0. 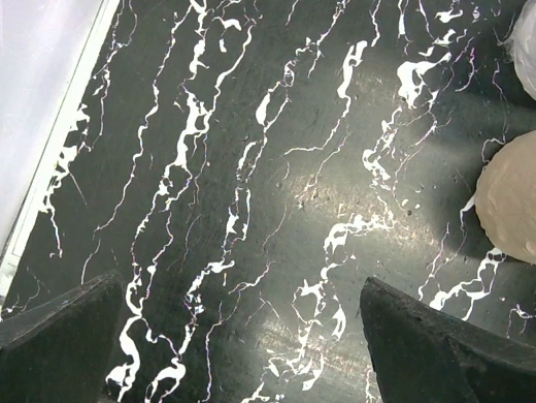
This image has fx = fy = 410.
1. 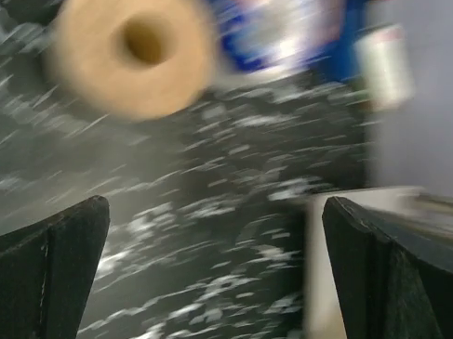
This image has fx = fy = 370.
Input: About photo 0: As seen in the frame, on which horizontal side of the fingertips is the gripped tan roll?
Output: Right
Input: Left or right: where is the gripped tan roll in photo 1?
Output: Left
